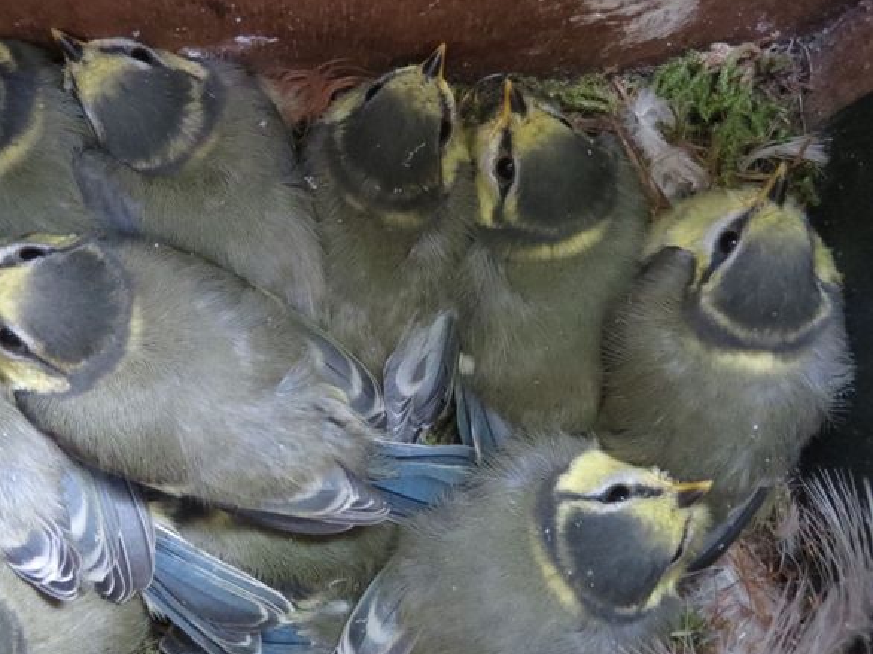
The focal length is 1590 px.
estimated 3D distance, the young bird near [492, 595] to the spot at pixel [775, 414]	5.3 cm.
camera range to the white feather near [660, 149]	27.7 cm.
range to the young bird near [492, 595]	24.9 cm.
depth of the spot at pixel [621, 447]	25.7 cm.
